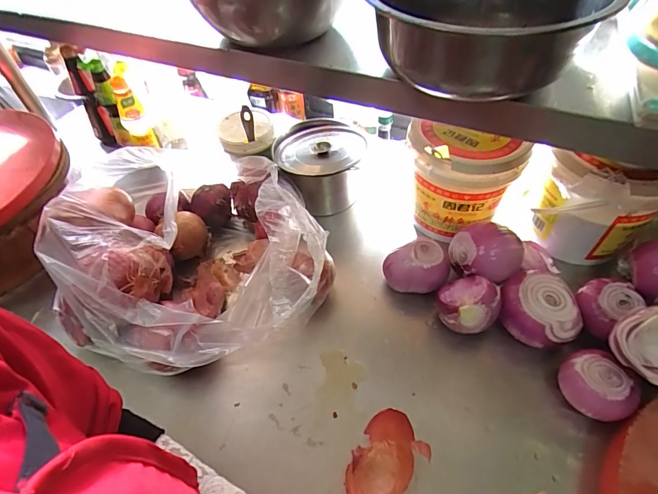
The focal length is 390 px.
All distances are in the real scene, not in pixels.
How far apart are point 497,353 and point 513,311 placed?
69mm

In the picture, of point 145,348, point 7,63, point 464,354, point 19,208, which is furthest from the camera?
point 7,63

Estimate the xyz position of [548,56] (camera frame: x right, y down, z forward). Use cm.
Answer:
(22.3, -19.4, 40.0)

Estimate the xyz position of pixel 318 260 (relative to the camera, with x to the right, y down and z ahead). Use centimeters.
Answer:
(-1.2, 1.6, 46.0)

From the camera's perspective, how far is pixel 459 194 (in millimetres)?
608

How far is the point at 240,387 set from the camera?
547mm

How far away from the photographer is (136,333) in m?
0.479

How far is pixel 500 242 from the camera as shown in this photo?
582mm

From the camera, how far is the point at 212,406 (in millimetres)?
529

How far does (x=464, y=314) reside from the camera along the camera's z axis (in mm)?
544

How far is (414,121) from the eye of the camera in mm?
608

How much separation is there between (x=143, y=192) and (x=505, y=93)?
0.569 meters

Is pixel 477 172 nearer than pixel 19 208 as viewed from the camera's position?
Yes

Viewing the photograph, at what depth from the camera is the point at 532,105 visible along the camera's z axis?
0.466 metres

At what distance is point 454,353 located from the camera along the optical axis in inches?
22.71

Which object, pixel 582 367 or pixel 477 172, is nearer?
pixel 582 367

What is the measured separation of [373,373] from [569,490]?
26.1cm

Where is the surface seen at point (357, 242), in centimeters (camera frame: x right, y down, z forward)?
(5.6, -1.0, 75.7)

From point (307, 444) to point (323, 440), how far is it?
20 millimetres

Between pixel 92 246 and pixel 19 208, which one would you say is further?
pixel 19 208

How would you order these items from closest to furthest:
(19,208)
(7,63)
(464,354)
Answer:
1. (464,354)
2. (19,208)
3. (7,63)

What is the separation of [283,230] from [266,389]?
8.70 inches

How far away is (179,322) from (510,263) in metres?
0.466
